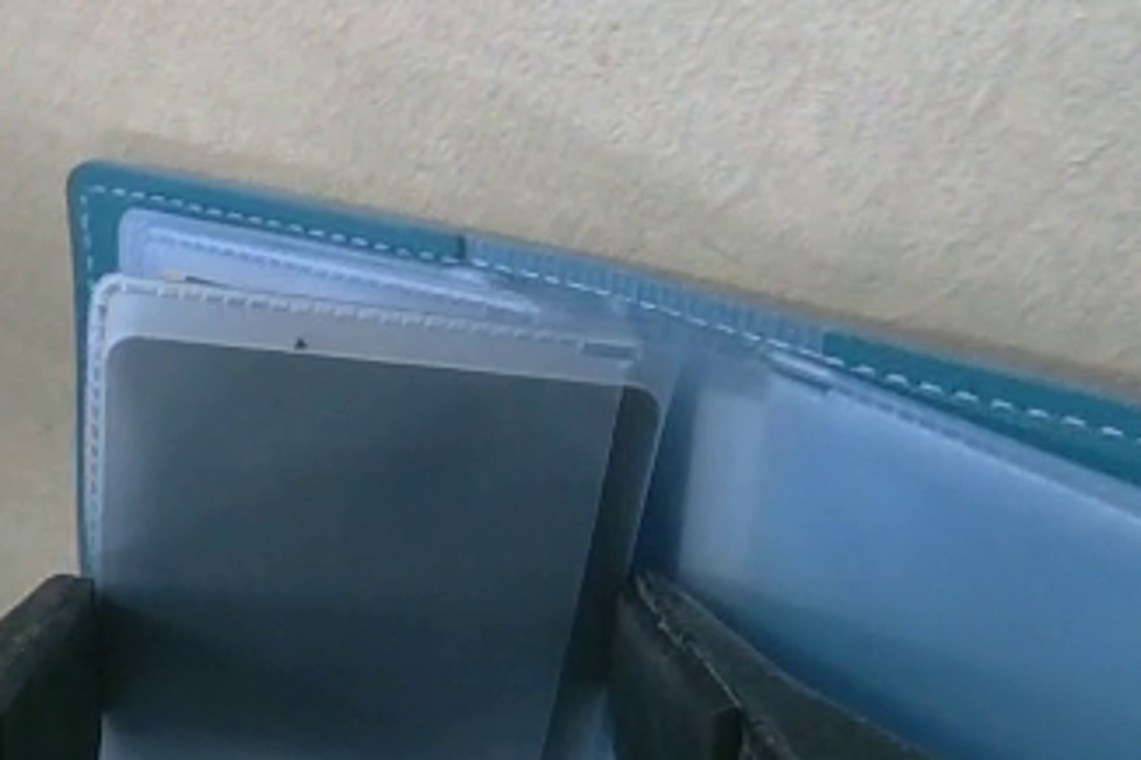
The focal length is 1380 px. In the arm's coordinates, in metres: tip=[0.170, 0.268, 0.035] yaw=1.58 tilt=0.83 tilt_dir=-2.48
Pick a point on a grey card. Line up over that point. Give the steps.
Grey card: at (348, 527)
Spot straight below the gripper: (359, 602)
Offset right in the picture ≈ 0.003 m
Offset up in the picture ≈ 0.011 m
Picture right, in the arm's axes = (cos(yaw), sin(yaw)) = (cos(1.58), sin(1.58)) = (-0.009, 1.000)
Picture up, in the arm's axes = (-sin(yaw), cos(yaw)) = (-1.000, -0.009)
Move = offset right · picture right + offset up · picture up = 0.003 · (-0.009, 1.000) + 0.011 · (-1.000, -0.009) = (-0.011, 0.003) m
New position = tip + move = (0.170, 0.268) + (-0.011, 0.003) = (0.159, 0.271) m
Length of the move = √((-0.011)² + 0.003²) = 0.011 m
Lined up before moving (within 0.02 m)? 0.011 < 0.02, so yes
